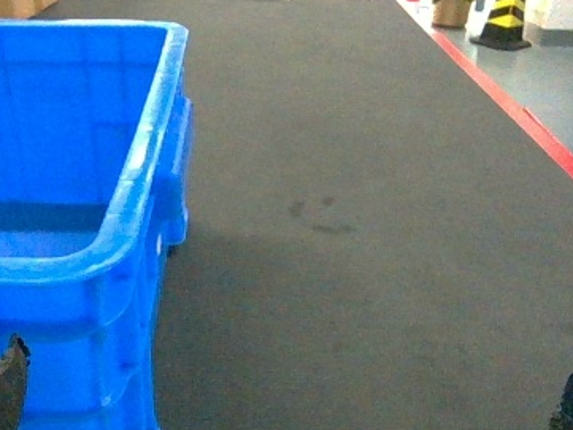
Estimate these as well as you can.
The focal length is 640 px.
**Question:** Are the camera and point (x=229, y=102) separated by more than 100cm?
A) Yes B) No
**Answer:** B)

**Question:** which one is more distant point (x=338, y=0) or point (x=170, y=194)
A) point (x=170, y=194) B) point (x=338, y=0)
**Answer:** B)

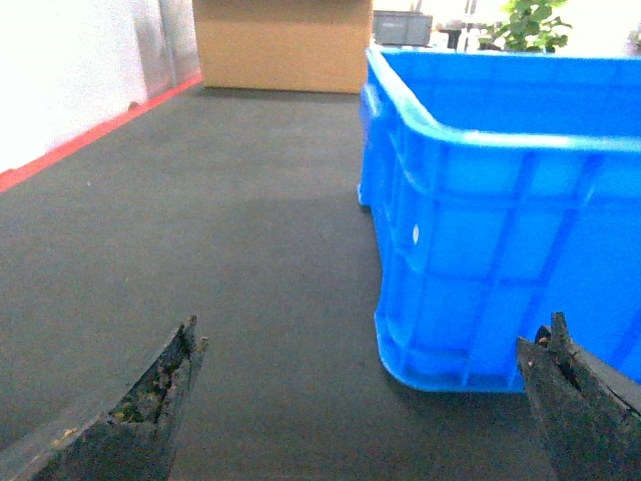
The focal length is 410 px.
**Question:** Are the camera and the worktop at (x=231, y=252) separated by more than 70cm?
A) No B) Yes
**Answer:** A)

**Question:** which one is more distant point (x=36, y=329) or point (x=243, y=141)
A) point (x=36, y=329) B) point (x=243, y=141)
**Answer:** B)

